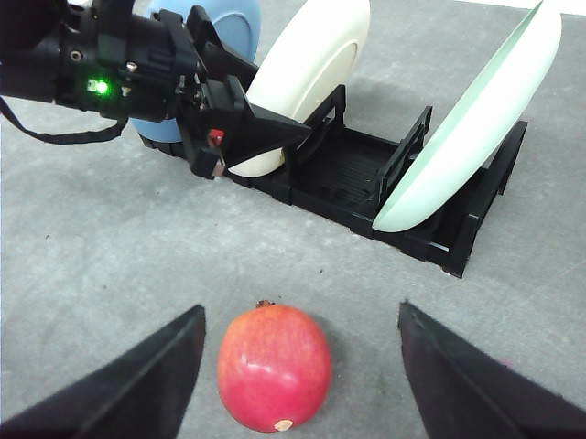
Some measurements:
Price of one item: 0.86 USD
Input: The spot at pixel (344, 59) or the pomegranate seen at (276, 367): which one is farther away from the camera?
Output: spot at pixel (344, 59)
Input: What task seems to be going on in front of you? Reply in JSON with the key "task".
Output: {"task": "another black gripper seems to be handling plates at a rack"}
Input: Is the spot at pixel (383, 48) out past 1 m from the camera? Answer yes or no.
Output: No.
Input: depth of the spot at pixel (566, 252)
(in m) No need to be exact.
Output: 0.35
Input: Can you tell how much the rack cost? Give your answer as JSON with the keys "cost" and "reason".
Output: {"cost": null, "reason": "the photo doesn't show what it cost"}
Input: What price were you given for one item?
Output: 0.86 USD
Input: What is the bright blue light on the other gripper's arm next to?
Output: The light is green, not blue.
